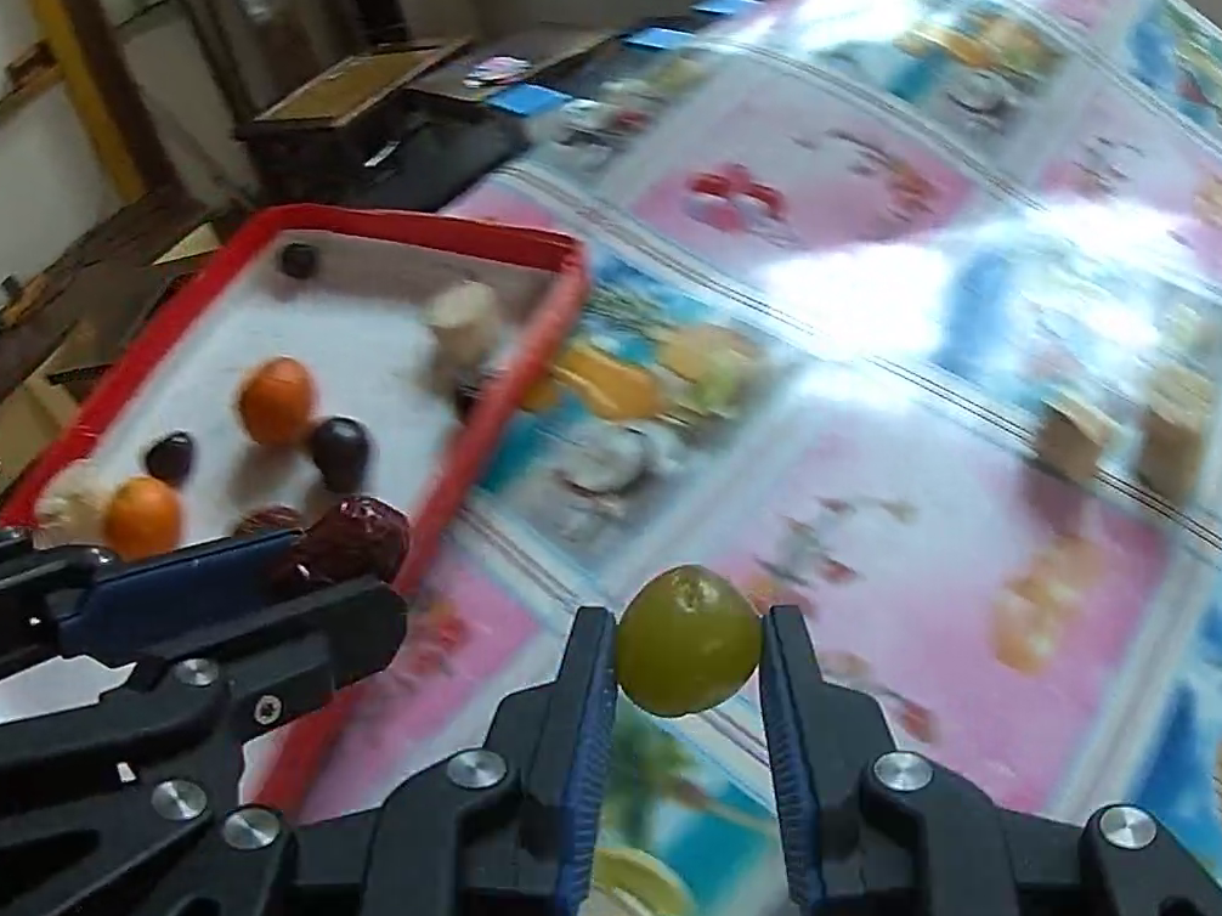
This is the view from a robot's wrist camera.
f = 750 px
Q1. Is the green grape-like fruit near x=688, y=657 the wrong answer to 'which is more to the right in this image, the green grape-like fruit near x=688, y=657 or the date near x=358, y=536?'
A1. No

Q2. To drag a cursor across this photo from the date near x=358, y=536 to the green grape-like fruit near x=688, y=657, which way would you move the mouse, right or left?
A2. Right

